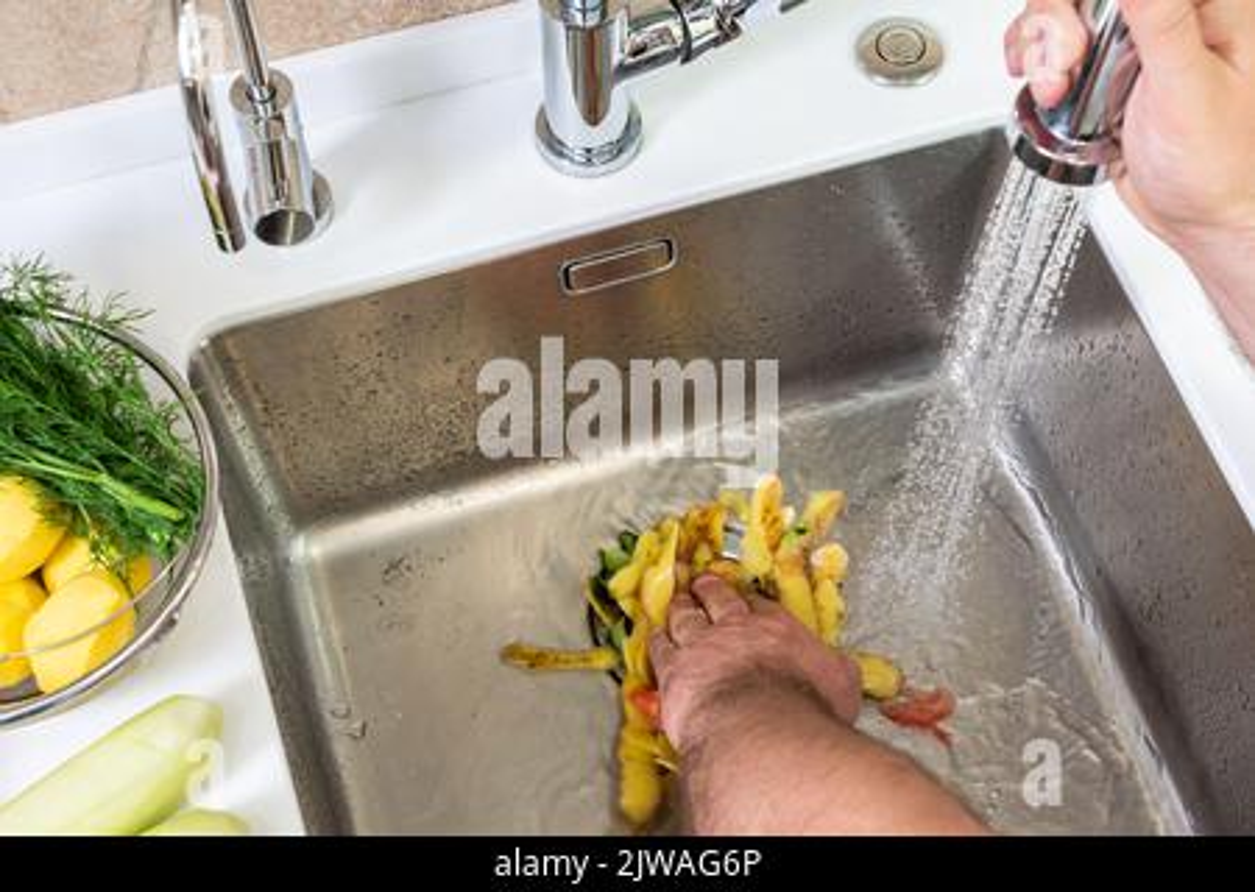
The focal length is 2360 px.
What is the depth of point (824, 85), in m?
1.42
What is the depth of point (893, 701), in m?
1.44
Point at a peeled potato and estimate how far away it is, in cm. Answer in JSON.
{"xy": [73, 623], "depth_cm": 116.9}
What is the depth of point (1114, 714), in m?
1.45
